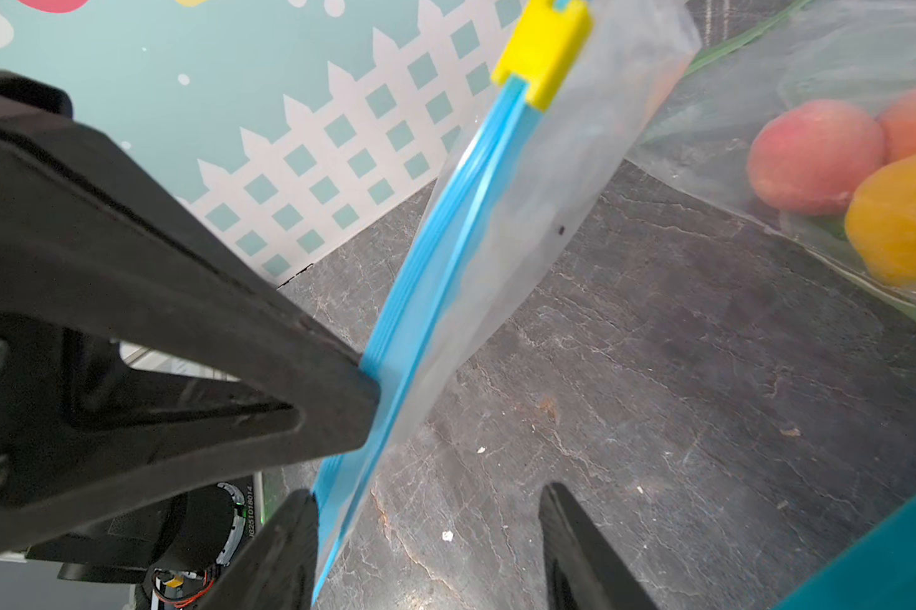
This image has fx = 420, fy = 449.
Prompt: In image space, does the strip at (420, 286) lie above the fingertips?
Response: yes

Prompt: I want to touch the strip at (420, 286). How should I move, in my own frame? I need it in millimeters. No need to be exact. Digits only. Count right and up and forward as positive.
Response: (-2, 50, 13)

